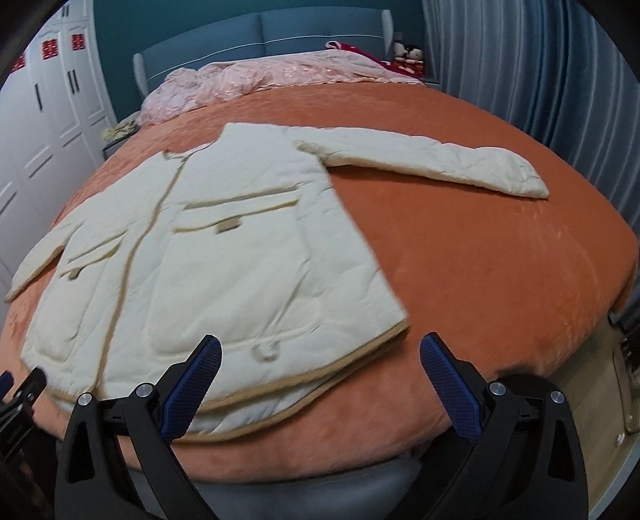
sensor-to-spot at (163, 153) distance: 497 millimetres
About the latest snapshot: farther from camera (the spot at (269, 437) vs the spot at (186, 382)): the spot at (269, 437)
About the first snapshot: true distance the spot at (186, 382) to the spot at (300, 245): 180 millimetres
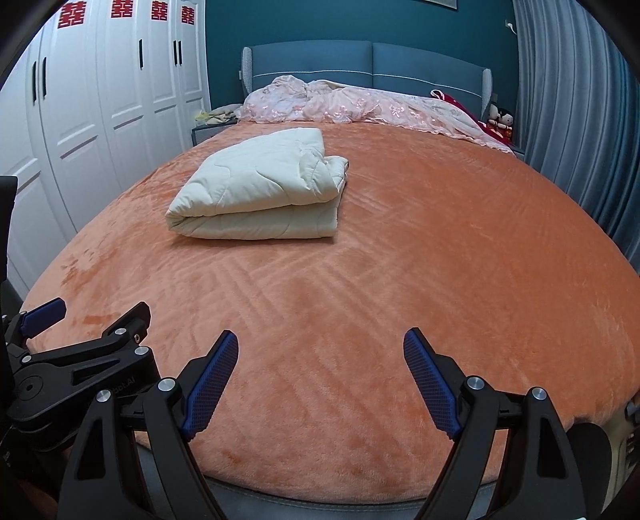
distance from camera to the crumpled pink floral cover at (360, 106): 1188 millimetres
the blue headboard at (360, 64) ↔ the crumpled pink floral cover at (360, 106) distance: 582 millimetres
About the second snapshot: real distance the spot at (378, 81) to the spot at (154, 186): 1658 millimetres
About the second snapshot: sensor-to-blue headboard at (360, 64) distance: 1336 millimetres
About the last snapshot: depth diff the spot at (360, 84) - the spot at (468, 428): 1359 millimetres
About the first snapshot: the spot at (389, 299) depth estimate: 198 millimetres
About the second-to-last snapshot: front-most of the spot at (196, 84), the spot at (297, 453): the spot at (297, 453)
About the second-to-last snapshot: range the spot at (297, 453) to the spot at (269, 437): 25 millimetres
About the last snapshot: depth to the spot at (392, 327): 238 millimetres
